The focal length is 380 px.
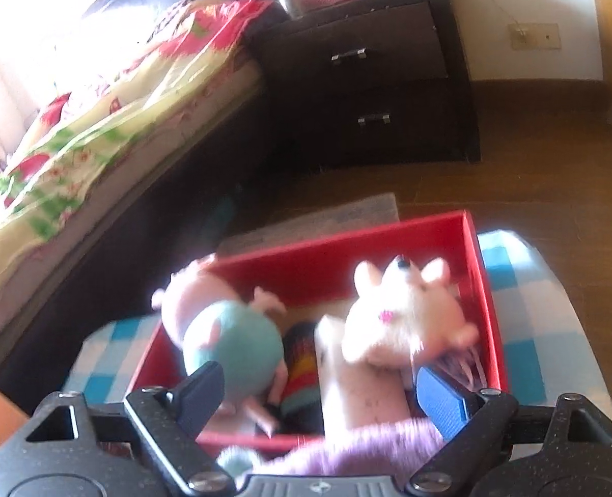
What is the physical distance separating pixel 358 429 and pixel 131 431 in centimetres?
16.0

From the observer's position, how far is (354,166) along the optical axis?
1.105 m

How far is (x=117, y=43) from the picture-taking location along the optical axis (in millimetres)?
1420

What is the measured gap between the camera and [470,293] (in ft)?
0.987

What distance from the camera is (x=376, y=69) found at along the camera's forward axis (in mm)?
854

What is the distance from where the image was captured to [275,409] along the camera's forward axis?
10.13 inches

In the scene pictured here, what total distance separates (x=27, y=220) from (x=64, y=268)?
0.111m

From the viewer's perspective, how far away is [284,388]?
0.871 ft

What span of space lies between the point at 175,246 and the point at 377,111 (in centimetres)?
60.4

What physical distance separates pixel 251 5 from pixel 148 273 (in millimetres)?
795

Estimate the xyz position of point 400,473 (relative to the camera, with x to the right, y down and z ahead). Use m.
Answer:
(0.045, 0.108, 0.156)

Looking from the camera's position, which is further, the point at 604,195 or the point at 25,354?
the point at 604,195

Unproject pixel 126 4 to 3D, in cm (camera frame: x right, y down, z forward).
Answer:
(-78.5, -108.6, 127.4)

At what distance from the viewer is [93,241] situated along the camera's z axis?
0.605 meters

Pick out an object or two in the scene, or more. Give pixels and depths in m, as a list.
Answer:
- teal dress [225,330]: 0.250 m
- bed [62,157]: 0.597 m
- red box [485,284]: 0.224 m
- dark nightstand [368,76]: 0.876 m
- purple cloth [368,447]: 0.161 m
- cream dog plush [398,315]: 0.225 m

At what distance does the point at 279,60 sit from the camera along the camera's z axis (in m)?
0.945

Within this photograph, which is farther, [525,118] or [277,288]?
[525,118]

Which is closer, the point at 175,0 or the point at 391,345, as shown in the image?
the point at 391,345
